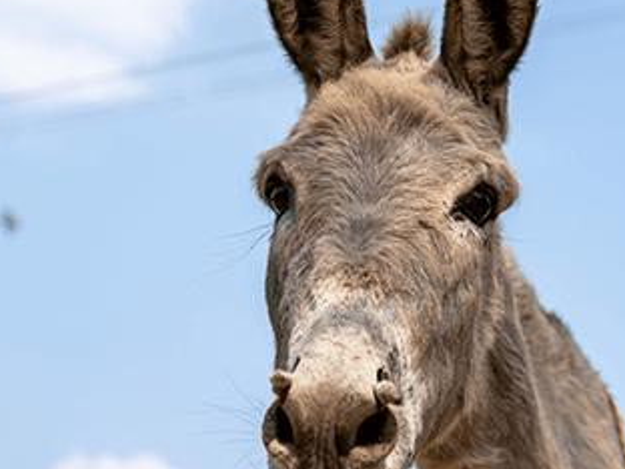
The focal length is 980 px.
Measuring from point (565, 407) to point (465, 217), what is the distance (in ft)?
4.01

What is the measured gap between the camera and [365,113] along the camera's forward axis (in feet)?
9.93

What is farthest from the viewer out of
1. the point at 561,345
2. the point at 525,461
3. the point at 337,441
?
the point at 561,345

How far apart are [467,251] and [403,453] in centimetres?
70

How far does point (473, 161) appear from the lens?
292 cm

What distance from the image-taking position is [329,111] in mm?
3069

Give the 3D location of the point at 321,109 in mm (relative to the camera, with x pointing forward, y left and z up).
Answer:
(3098, -30, 393)

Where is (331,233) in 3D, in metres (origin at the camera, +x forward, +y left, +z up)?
(2.66, -0.05, 0.00)

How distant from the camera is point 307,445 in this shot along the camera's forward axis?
213 cm

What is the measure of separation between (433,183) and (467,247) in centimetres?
22

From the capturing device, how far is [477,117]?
3.21 m

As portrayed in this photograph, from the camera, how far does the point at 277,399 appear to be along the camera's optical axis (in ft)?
7.13

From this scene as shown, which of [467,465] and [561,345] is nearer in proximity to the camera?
[467,465]

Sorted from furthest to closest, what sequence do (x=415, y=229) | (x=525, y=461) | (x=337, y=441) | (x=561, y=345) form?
(x=561, y=345)
(x=525, y=461)
(x=415, y=229)
(x=337, y=441)

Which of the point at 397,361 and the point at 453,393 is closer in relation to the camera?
the point at 397,361

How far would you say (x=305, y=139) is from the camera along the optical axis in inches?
118

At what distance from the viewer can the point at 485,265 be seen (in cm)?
301

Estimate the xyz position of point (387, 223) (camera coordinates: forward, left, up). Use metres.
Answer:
(2.67, -0.21, 0.03)

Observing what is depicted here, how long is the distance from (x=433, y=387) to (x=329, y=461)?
62 centimetres

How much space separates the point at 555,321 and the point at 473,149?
5.27ft

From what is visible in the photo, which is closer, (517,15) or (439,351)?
(439,351)

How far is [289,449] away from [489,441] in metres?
1.22

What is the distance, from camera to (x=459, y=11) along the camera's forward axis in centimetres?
331
